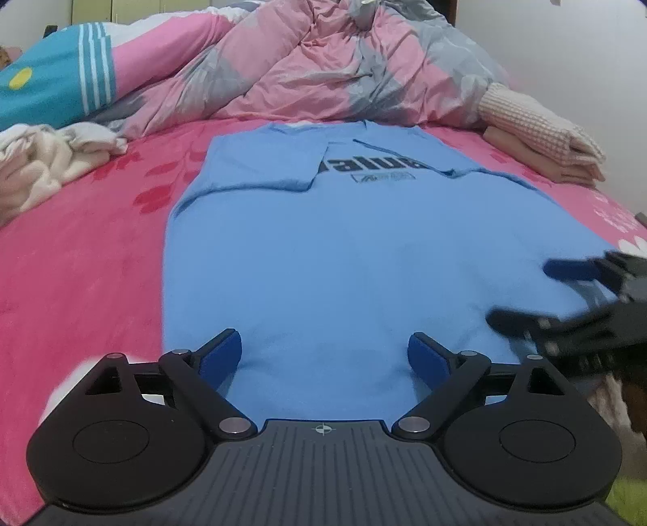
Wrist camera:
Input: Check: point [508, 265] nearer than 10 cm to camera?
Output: no
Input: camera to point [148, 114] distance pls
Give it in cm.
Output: 47.5
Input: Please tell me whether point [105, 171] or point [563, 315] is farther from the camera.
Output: point [105, 171]
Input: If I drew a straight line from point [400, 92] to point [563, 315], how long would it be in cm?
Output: 56.2
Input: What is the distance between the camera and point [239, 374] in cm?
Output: 13.5
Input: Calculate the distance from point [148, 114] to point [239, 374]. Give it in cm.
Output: 58.5
